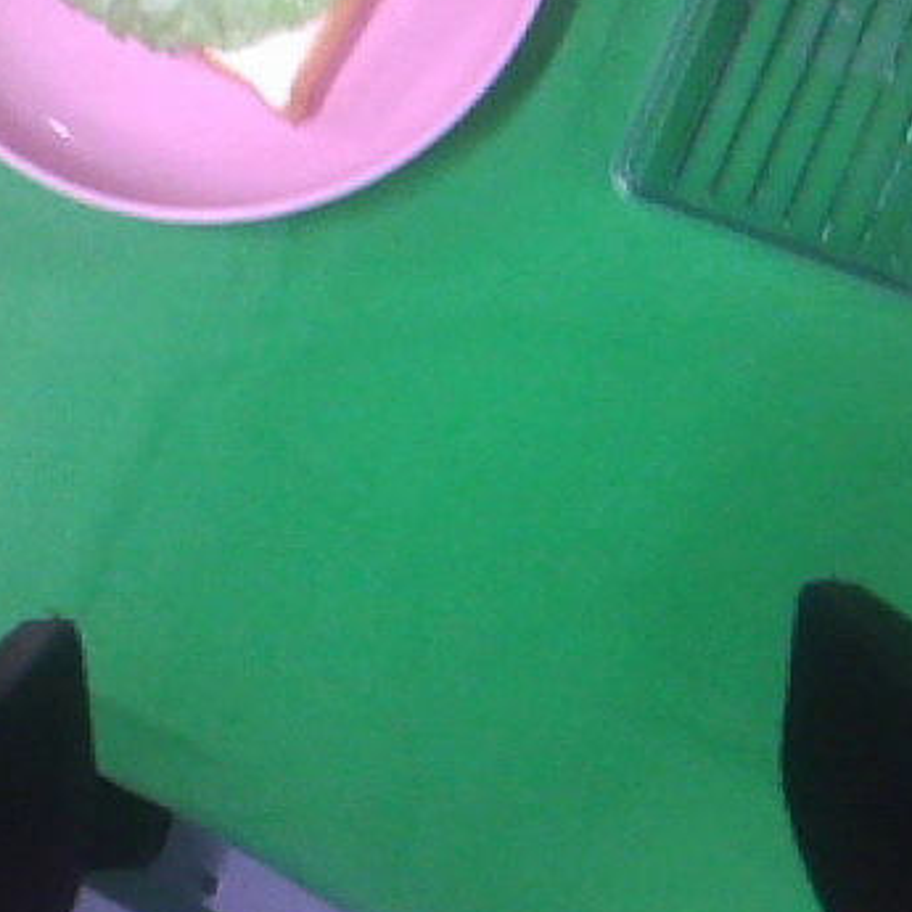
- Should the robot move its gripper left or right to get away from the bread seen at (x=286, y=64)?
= right
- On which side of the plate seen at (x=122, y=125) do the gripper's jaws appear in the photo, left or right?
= right
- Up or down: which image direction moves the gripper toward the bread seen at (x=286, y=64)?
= up
